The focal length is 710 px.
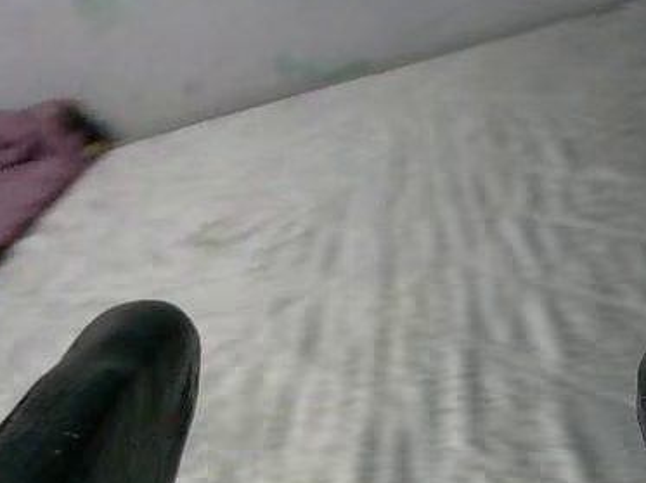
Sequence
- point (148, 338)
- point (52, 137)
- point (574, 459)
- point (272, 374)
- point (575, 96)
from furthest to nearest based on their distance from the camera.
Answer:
point (52, 137) > point (575, 96) > point (272, 374) > point (574, 459) > point (148, 338)

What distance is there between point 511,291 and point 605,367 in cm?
12.9

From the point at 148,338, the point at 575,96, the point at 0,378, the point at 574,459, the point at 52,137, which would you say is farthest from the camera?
the point at 52,137

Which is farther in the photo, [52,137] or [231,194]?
[52,137]

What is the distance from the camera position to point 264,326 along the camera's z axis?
67.0cm

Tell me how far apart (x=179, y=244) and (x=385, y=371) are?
43.2 centimetres

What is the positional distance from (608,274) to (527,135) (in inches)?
12.94

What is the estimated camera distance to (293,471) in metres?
0.484

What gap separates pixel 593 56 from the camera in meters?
1.015

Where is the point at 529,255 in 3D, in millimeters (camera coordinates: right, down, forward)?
(186, 13, 628)

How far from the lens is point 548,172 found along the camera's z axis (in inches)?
29.74

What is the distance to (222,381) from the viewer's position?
61.1 cm

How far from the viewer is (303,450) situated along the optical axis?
500mm

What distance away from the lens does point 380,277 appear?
677 millimetres

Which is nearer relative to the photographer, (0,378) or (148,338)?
(148,338)

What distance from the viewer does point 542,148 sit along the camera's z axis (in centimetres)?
81.3

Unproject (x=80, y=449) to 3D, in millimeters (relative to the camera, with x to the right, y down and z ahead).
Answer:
(-23, 20, 67)

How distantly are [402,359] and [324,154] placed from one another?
51.0 cm

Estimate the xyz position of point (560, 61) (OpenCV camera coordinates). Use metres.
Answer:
(0.347, -0.262, 1.037)

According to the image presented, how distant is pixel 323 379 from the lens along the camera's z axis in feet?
1.857

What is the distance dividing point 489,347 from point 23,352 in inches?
20.76

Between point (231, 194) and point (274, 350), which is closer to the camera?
point (274, 350)

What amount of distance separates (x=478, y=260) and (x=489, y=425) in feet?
0.710
